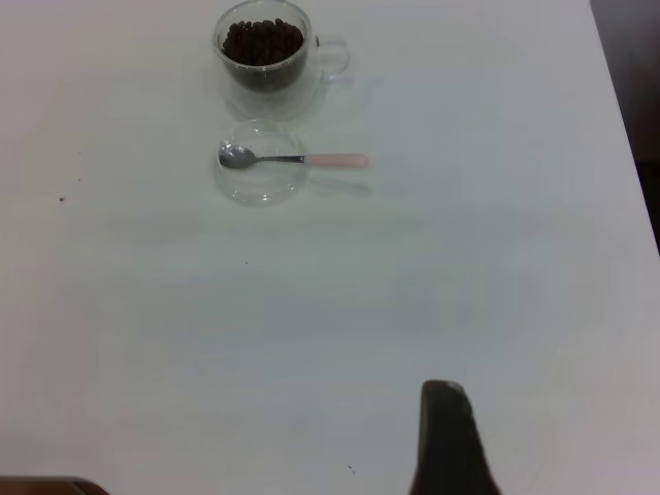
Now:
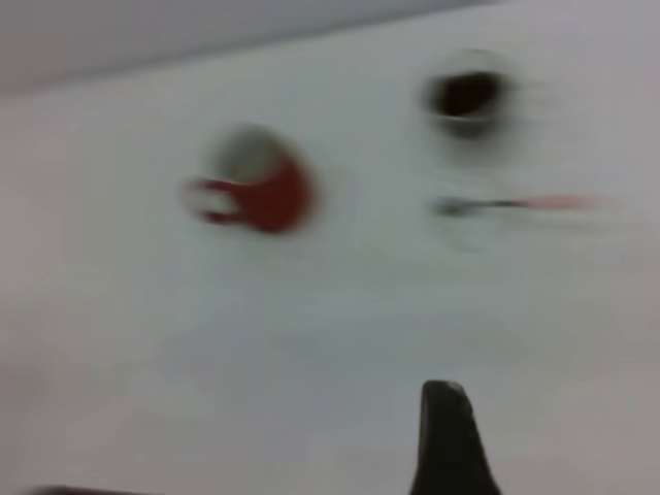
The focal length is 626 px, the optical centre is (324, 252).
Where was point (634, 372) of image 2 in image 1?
[392, 326]
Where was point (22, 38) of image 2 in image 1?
out of view
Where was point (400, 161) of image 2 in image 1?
[189, 106]
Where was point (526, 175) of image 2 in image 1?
[312, 134]
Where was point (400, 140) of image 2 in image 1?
[190, 84]
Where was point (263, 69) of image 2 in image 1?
out of view
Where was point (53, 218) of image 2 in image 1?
out of view
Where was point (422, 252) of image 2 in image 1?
[205, 203]
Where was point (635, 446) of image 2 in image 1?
[388, 393]
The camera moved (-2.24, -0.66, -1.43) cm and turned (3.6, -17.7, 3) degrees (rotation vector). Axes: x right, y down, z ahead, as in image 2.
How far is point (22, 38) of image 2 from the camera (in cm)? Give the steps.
Same point in image 1: out of view, so can't triangulate
Depth by eye ≈ 89.7 cm
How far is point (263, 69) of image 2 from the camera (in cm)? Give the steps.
Same point in image 1: out of view, so can't triangulate
Depth by eye ≈ 81.3 cm
